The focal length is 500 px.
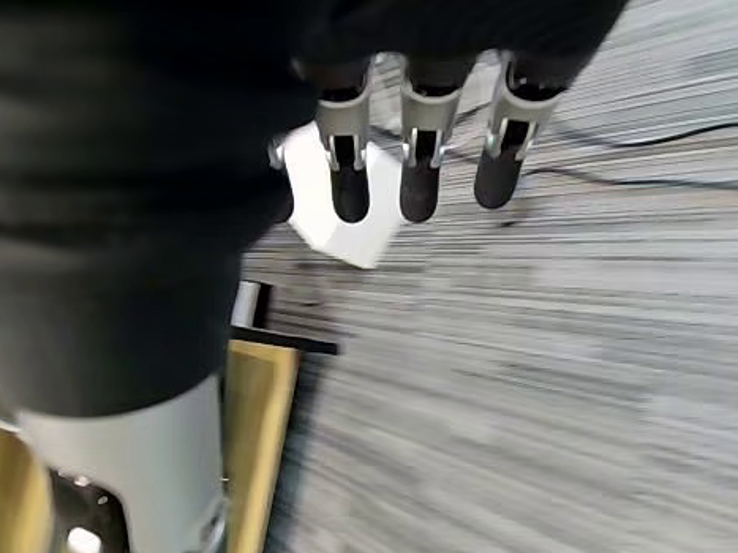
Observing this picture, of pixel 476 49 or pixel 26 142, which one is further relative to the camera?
pixel 476 49

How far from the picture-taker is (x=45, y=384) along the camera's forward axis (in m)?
0.052

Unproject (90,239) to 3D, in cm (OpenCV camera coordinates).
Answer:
(-2.6, -0.3, 4.4)

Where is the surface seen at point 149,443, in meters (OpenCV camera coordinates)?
(-0.027, 0.021, 0.059)

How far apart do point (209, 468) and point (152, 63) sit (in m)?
0.056

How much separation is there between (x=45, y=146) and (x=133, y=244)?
0.035 ft

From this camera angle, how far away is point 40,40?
3.6 cm

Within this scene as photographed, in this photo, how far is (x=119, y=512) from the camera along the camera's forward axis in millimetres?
63

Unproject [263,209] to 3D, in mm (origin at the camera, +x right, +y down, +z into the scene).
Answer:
(-12, -7, 54)

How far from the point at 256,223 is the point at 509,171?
0.379 ft

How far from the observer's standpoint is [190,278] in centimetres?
5.2

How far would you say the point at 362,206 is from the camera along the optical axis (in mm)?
219

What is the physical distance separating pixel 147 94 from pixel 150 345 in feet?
0.086

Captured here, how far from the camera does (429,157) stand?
13.5 cm

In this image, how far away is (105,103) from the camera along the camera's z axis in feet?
0.130

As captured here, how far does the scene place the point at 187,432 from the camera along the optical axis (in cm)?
6.2

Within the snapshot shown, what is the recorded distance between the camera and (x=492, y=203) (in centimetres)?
17.9

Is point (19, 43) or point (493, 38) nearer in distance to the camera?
point (19, 43)
